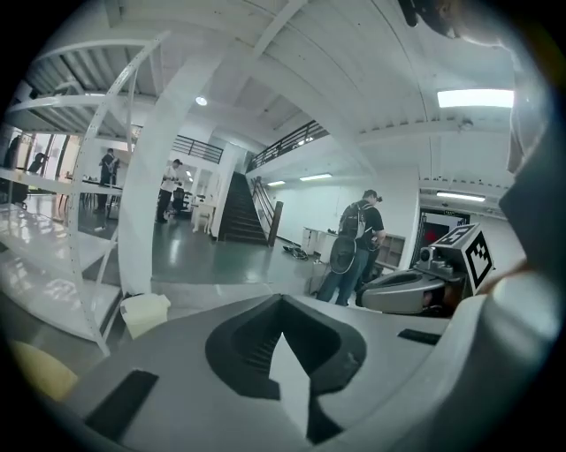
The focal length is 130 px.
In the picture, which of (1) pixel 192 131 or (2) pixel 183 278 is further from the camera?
(1) pixel 192 131

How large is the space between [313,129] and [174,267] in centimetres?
458.5

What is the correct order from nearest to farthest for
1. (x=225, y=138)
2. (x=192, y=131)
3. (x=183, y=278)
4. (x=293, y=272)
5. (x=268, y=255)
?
(x=183, y=278), (x=293, y=272), (x=268, y=255), (x=192, y=131), (x=225, y=138)

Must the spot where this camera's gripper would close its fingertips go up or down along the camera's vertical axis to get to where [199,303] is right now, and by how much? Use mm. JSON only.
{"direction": "down", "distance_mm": 763}

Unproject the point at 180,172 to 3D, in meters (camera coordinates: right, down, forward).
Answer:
(-4.671, -2.379, 4.959)

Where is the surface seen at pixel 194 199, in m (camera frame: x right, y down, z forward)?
(-3.831, -1.099, 5.043)

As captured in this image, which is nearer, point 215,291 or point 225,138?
point 215,291

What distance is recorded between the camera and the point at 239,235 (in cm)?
334.1

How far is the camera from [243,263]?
6.478 ft

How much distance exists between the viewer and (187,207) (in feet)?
14.82

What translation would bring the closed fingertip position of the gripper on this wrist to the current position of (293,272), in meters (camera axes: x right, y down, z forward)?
(0.154, 0.741, 2.015)

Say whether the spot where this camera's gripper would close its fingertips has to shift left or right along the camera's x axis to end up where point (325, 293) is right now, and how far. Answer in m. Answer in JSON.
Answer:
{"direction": "right", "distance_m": 0.571}

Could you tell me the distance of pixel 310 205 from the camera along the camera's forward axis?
4390 mm

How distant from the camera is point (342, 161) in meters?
3.08

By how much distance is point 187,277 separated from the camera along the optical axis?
3.748ft

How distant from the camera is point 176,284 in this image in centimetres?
98.6

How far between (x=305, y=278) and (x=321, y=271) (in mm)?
642

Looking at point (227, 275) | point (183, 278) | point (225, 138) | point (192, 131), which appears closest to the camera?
point (183, 278)

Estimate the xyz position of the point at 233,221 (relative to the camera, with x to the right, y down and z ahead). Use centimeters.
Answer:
(-136.4, -9.5, 354.0)

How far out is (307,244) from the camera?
3.69 m

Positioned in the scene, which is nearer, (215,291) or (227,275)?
(215,291)

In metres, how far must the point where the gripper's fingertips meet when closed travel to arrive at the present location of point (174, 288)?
1.46

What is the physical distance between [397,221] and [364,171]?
1.50 meters

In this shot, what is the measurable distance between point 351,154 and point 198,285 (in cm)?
312.9

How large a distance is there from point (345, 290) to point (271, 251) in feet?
6.39

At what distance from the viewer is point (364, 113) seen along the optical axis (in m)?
1.43

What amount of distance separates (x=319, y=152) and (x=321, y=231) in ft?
6.43
